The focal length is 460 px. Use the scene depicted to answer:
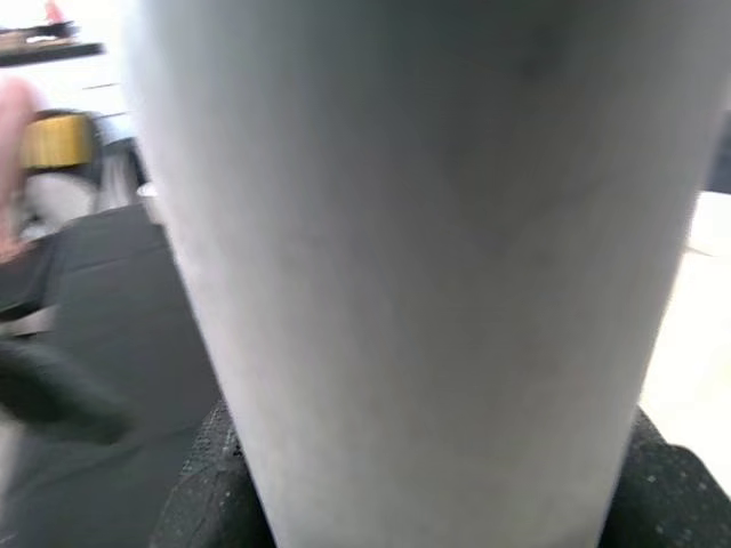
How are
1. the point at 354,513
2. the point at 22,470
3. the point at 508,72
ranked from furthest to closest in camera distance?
the point at 22,470
the point at 354,513
the point at 508,72

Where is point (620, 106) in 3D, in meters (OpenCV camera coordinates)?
(0.020, -0.013, 0.036)

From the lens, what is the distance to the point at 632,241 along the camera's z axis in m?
0.043

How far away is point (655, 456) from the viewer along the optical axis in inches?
2.49

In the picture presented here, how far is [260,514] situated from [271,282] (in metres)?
0.035

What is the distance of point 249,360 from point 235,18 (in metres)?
0.034

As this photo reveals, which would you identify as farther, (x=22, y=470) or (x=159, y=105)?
(x=22, y=470)

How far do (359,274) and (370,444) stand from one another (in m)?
0.022

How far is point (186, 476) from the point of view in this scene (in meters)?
0.062

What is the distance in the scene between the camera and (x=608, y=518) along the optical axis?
0.062 m

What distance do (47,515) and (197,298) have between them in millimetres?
297

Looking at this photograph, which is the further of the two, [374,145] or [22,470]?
[22,470]

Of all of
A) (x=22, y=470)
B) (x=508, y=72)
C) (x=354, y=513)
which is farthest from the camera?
(x=22, y=470)

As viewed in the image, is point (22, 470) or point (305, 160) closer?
point (305, 160)

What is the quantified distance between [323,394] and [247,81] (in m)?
0.032

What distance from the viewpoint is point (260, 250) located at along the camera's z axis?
0.043 metres

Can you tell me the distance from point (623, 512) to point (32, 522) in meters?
0.317

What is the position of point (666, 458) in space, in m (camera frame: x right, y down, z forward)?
(0.041, 0.026, 0.063)

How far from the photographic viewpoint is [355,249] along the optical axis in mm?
41

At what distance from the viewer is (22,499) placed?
27.2 centimetres

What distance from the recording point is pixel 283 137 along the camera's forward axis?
3.7cm

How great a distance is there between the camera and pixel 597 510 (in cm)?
6.1

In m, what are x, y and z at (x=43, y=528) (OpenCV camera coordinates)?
(-0.178, 0.143, 0.258)
